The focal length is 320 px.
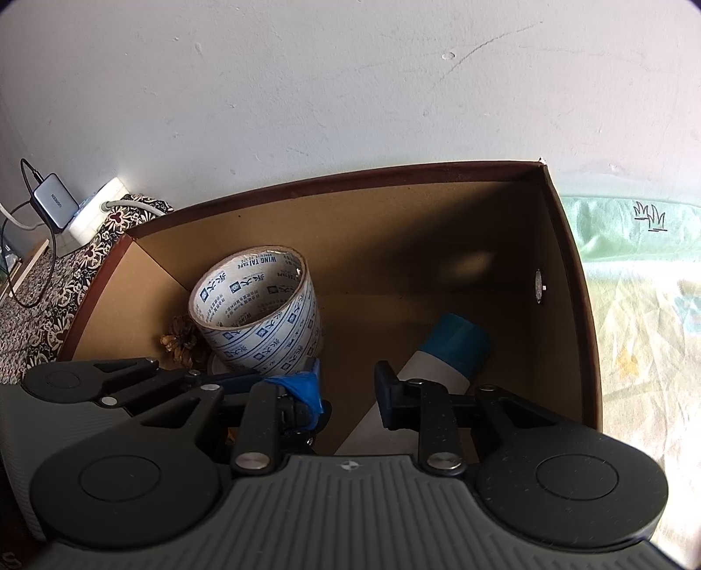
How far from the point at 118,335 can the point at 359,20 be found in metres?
0.303

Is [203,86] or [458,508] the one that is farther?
[203,86]

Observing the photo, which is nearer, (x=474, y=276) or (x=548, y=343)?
(x=548, y=343)

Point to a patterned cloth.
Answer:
[48,298]

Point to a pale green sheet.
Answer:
(644, 307)

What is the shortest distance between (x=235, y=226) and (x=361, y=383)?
0.139m

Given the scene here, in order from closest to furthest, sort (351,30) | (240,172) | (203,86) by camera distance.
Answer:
(351,30) → (203,86) → (240,172)

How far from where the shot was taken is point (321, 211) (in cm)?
19.3

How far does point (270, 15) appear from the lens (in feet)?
0.499

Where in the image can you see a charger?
(53,200)

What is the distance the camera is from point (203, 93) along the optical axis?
20.9 centimetres

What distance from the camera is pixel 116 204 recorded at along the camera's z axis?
0.934 feet

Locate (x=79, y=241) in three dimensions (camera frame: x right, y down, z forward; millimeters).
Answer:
(-311, -51, 275)

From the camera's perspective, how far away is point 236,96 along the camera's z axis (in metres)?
0.207

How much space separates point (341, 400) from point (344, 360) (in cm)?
2.9

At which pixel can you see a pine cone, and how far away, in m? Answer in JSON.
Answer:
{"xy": [182, 342], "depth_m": 0.240}

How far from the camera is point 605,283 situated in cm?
19.2

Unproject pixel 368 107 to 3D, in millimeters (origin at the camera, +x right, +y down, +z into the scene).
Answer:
(11, -119, 195)

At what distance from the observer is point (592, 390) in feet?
0.227

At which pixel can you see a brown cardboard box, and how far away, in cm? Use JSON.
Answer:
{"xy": [565, 272], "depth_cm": 9.9}

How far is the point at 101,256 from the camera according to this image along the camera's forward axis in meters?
0.255

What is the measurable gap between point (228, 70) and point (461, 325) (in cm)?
24.1

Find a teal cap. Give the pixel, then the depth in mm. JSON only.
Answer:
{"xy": [447, 355], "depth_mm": 183}
